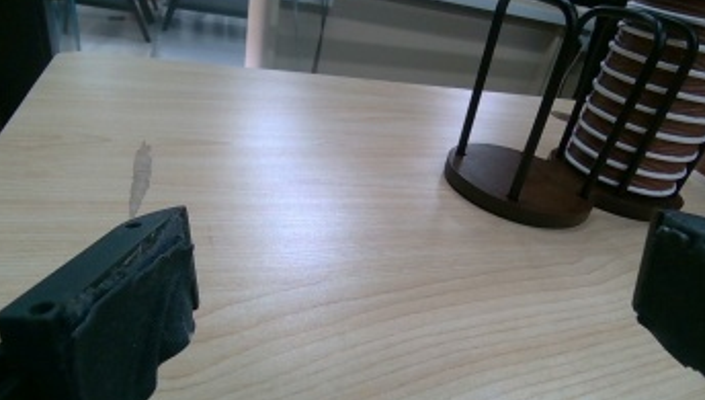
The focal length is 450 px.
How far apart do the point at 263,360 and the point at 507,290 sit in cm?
12.6

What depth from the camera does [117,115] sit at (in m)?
0.32

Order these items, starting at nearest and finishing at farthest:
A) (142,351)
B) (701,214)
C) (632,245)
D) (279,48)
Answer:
1. (142,351)
2. (632,245)
3. (701,214)
4. (279,48)

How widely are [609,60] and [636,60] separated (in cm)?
2.6

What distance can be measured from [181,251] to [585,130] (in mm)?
337

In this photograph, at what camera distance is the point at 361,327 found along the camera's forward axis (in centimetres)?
18.1

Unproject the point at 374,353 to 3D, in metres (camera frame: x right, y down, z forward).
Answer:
(0.008, 0.060, 0.170)

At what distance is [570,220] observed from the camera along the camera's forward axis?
284 mm

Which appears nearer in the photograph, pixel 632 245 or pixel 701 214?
pixel 632 245

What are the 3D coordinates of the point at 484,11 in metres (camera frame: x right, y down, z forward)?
(0.493, -0.701, 1.657)

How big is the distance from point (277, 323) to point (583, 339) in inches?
5.41

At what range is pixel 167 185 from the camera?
0.25m

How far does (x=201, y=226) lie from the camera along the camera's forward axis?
0.22m

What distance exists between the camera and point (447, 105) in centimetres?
49.3

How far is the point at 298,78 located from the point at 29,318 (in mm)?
445

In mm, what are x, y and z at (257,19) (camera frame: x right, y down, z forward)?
(-356, -677, 1706)

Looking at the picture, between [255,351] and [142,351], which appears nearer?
[142,351]

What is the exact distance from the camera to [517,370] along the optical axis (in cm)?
17.4

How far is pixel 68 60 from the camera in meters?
0.40

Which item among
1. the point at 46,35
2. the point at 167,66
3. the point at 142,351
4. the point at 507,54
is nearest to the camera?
the point at 142,351

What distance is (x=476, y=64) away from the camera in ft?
5.79

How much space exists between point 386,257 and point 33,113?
0.825 ft
